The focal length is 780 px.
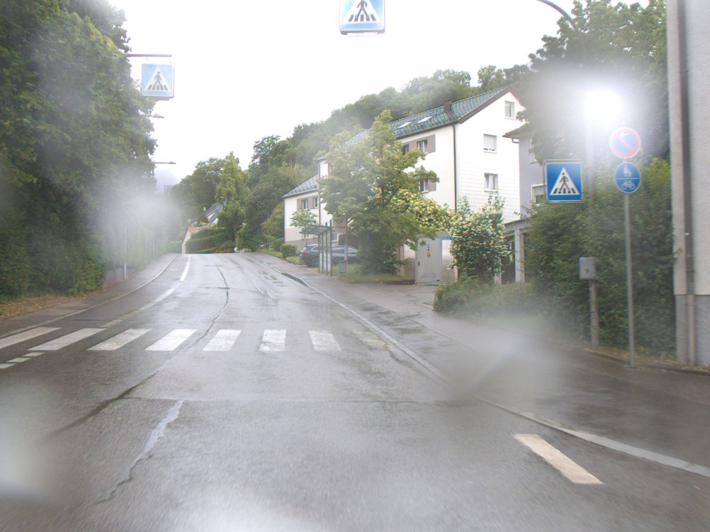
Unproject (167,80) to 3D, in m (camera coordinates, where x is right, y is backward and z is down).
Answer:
(-4.46, -18.34, -4.22)

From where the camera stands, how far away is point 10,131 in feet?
50.7

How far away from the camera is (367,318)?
20.3 m

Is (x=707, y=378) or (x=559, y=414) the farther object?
(x=707, y=378)

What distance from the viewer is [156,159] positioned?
3885cm

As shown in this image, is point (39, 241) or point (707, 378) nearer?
point (707, 378)

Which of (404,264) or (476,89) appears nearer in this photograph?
(476,89)

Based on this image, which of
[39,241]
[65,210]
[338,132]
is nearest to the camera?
[39,241]

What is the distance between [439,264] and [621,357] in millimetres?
31378

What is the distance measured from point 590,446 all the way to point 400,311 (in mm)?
15190

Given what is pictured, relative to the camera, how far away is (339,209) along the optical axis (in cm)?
4016

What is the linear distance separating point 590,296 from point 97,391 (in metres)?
8.01

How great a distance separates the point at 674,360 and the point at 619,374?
2.87 ft

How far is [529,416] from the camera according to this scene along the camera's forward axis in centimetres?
795

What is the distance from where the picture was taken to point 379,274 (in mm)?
39633

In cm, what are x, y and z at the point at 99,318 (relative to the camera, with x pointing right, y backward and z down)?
(-634, -1915, 125)

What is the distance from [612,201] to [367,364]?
4491 mm

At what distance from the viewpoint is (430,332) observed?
16.4 metres

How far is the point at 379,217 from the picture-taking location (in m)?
39.3

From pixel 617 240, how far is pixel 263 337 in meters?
6.81

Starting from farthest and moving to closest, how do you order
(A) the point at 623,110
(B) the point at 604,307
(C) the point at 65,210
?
(A) the point at 623,110 > (C) the point at 65,210 > (B) the point at 604,307

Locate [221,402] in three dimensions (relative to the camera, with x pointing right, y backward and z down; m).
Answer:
(-1.47, -8.51, 1.43)

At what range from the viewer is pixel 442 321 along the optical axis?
1834cm
